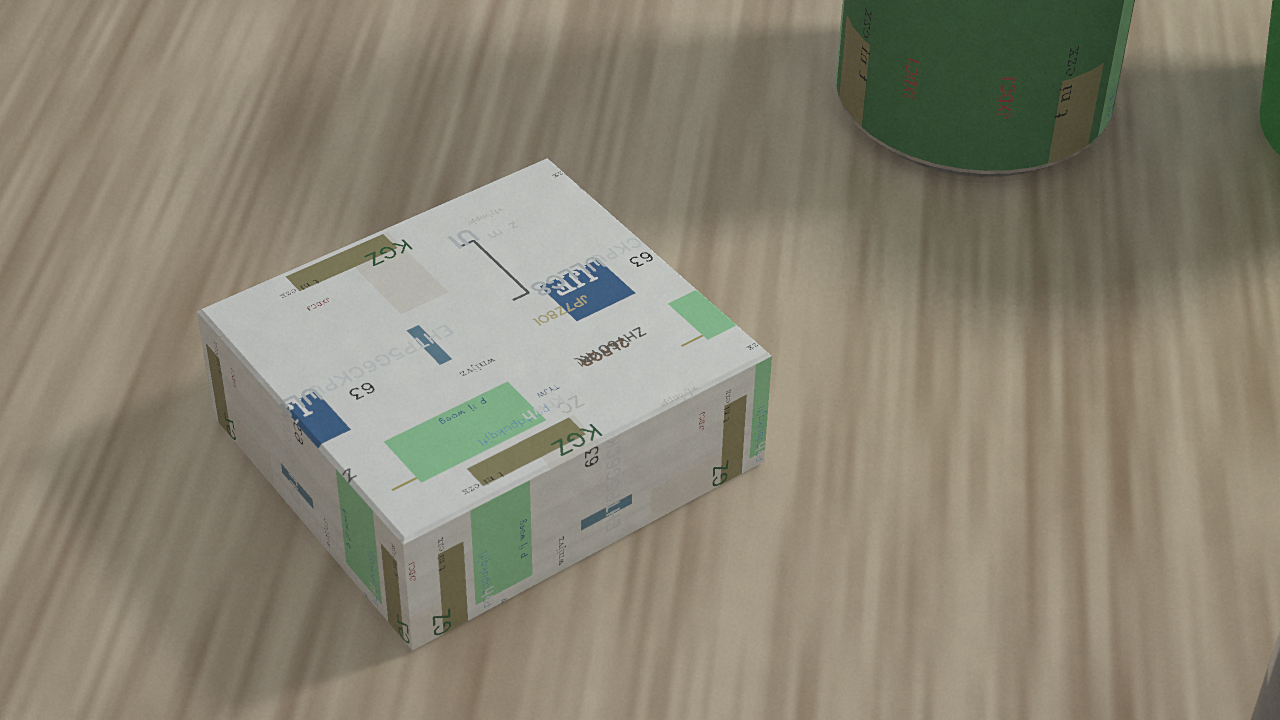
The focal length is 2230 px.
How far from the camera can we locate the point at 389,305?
433mm

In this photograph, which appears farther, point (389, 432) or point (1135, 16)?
point (1135, 16)

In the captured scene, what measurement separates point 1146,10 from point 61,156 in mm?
269

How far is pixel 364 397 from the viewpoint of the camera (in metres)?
0.414

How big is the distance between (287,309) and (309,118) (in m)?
0.106

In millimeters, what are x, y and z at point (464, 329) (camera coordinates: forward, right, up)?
(428, -34, 6)

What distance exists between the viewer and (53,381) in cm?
46.0

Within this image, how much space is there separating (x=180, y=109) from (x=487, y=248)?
0.392ft

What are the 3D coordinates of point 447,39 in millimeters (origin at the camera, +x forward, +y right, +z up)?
(550, -47, 79)

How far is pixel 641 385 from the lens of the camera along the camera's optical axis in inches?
16.43

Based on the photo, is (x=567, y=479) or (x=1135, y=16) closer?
(x=567, y=479)

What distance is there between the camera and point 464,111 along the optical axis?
52.9cm

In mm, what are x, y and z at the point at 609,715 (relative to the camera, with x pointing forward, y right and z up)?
(399, -5, -64)

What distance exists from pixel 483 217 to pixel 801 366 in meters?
0.073

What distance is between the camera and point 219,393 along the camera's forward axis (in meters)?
0.442

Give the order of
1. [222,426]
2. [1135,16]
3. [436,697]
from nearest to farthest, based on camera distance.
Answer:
[436,697]
[222,426]
[1135,16]

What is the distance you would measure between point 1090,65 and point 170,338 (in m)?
0.210

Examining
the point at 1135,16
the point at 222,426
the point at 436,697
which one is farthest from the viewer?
the point at 1135,16

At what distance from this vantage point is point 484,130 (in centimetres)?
52.4

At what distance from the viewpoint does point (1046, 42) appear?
0.484 metres

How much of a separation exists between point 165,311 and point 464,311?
0.264 ft

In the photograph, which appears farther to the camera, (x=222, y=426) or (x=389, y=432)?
(x=222, y=426)

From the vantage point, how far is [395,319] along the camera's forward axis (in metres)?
0.430
